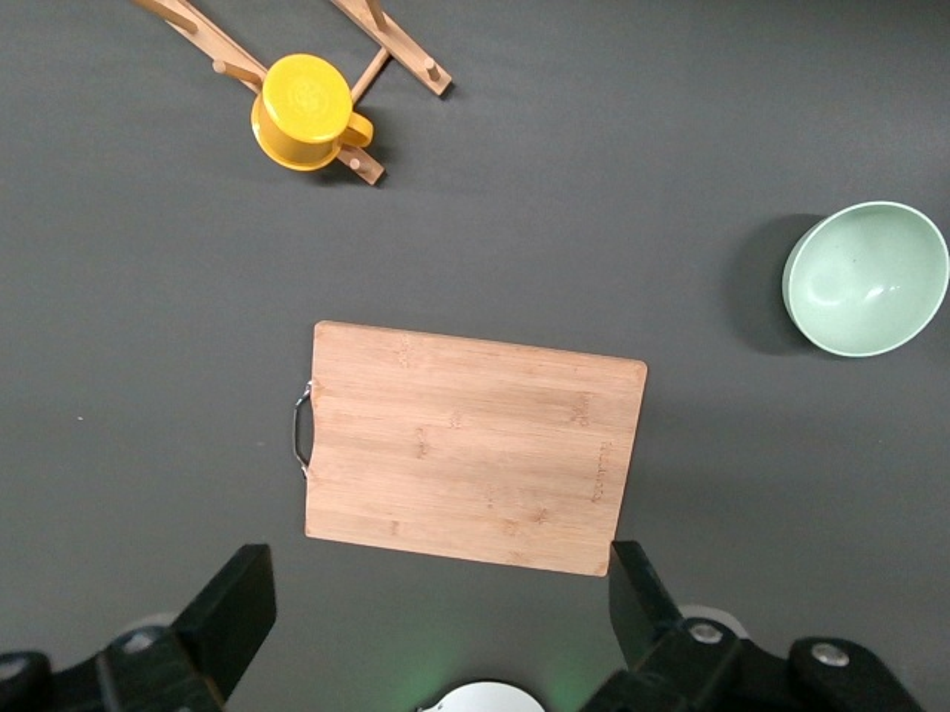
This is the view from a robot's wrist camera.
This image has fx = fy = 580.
<question>I'm about to grab the wooden cutting board. How wide is it? Roughly is fine. Say it as you would aloud.</question>
<answer>Thirty-three centimetres</answer>
<question>Along the viewing direction, how far away is the wooden cutting board? Roughly is fine. Say it as you would aloud.</question>
<answer>Fifty-nine centimetres</answer>
